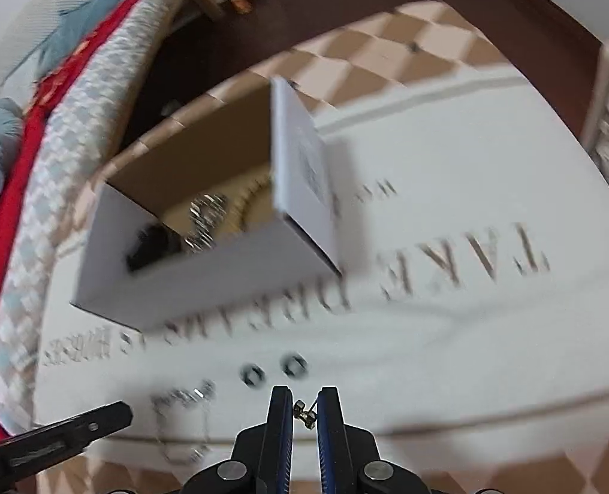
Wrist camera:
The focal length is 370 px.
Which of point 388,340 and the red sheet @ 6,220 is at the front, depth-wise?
point 388,340
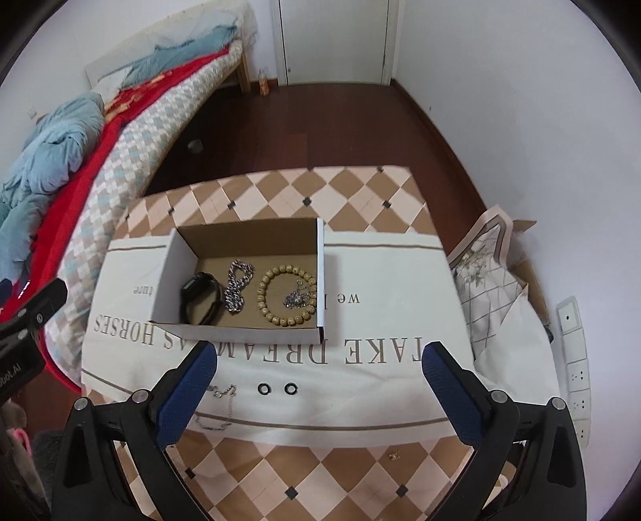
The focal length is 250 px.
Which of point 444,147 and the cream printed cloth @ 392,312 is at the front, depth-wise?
the cream printed cloth @ 392,312
